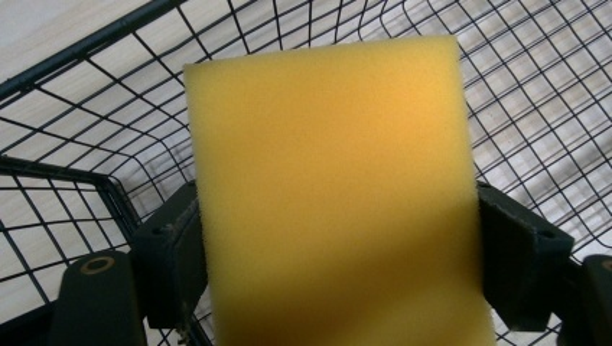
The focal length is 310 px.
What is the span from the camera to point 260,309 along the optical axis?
0.070 metres

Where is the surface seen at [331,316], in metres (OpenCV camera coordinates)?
(0.006, 0.033, 0.071)

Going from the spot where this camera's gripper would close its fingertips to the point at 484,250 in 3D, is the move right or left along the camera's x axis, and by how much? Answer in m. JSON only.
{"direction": "right", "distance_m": 0.033}

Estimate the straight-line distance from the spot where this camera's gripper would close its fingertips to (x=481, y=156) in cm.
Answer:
8.1

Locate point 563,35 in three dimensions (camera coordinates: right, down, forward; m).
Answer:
(0.127, -0.067, 0.152)

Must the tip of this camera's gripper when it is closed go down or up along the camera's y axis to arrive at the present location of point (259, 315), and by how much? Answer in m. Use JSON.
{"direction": "down", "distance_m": 0.026}

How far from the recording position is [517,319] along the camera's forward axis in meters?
0.065

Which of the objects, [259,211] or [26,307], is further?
[26,307]

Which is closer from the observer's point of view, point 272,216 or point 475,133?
point 272,216

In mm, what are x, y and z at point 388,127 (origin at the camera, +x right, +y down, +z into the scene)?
(18, -10, 68)

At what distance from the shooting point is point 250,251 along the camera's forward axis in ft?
0.228

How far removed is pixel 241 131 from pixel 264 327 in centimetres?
4.4

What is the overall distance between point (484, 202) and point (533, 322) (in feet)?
0.089

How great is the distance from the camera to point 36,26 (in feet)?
0.495

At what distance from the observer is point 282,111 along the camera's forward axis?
6.7cm

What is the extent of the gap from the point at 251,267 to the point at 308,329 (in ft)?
0.063

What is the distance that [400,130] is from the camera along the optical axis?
0.224ft

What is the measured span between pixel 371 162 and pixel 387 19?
0.113 m

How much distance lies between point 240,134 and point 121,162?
10.4 centimetres

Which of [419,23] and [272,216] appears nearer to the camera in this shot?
[272,216]

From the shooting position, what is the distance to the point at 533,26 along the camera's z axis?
0.152 metres

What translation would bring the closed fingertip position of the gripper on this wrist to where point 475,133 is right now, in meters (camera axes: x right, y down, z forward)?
(0.070, -0.025, 0.034)

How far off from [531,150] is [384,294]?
12.3cm

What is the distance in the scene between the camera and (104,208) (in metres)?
0.141

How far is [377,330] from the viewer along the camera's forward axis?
0.235 ft
